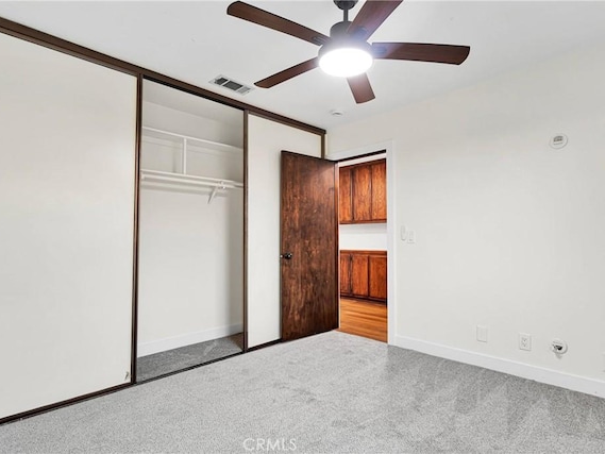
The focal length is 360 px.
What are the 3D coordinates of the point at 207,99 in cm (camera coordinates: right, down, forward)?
(-87, -118, 330)

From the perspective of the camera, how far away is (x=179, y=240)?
144 inches

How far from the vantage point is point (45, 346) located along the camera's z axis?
227cm

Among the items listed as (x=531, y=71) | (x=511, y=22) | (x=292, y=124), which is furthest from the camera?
(x=292, y=124)

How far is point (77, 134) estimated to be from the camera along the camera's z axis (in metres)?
2.44

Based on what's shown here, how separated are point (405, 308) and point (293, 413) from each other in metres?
1.73

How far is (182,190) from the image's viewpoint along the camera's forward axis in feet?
12.1

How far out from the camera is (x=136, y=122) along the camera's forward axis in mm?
2732

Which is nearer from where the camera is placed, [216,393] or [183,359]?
[216,393]

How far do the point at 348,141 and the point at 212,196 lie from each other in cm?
166

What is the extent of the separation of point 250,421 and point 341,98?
2.75 metres

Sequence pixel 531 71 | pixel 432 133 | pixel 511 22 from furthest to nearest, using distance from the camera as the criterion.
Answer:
1. pixel 432 133
2. pixel 531 71
3. pixel 511 22

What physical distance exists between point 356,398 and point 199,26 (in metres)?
2.62

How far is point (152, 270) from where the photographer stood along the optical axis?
3.48 meters

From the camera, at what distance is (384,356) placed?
3.23 metres

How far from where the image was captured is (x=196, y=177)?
341 centimetres

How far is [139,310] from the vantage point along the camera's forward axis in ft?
11.1

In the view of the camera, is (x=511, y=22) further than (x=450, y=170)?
No

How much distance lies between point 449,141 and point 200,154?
8.21 ft

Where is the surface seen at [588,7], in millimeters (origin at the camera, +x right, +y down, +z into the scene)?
(1646, -1261, 2028)

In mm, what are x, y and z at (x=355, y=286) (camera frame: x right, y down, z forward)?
(909, 1016, 6074)

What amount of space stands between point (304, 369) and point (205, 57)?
254 centimetres
